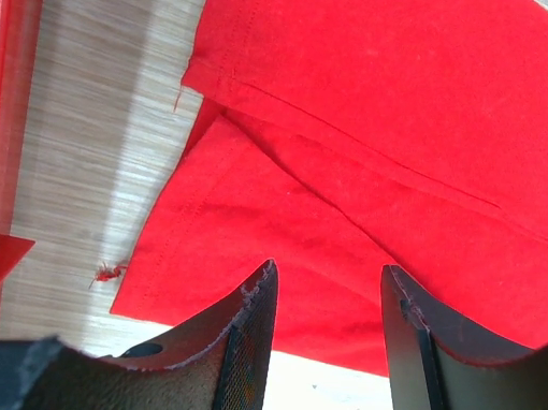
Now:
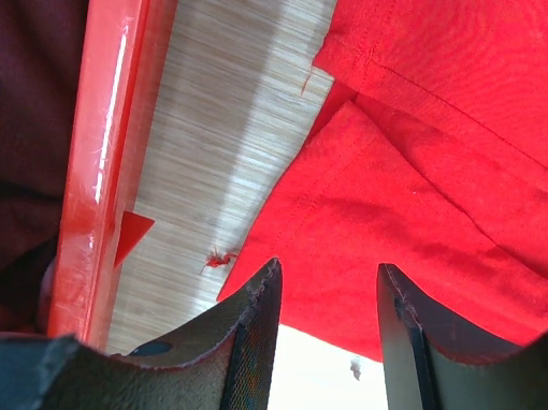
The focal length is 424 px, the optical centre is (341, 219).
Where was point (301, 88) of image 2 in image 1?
[173, 105]
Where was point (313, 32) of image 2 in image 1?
[178, 55]
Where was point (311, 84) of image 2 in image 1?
[182, 101]
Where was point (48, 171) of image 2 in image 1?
out of view
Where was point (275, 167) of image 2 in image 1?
[156, 180]
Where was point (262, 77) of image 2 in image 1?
[134, 97]
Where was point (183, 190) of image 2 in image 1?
[63, 209]
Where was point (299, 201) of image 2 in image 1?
[182, 209]
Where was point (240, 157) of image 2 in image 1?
[120, 172]
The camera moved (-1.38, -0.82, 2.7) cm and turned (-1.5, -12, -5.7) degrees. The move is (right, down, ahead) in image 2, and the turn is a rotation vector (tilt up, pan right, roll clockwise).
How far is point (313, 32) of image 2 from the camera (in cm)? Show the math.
Same point in image 1: (178, 55)
Lens distortion: small
Without the rotation = (178, 55) rotated by (1.5, 12, 5.7) degrees = (289, 40)
Shift in x = 289 - 313 = -24 px
Pixels from centre = 289 - 341 = -52 px
Depth = (focal length * move right - pixels from centre * move ahead) / shift = (424 * (-1.38) - (-52) * 2.7) / (-24) = (-585.12 - (-140.4)) / (-24) = -444.72 / (-24) = 18.5 cm
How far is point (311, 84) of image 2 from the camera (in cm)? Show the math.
Same point in image 1: (182, 101)
Lens distortion: small
Without the rotation = (182, 101) rotated by (1.5, 12, 5.7) degrees = (288, 85)
Shift in x = 288 - 311 = -23 px
Pixels from centre = 288 - 341 = -53 px
Depth = (focal length * move right - pixels from centre * move ahead) / shift = (424 * (-1.38) - (-53) * 2.7) / (-23) = (-585.12 - (-143.1)) / (-23) = -442.02 / (-23) = 19.2 cm
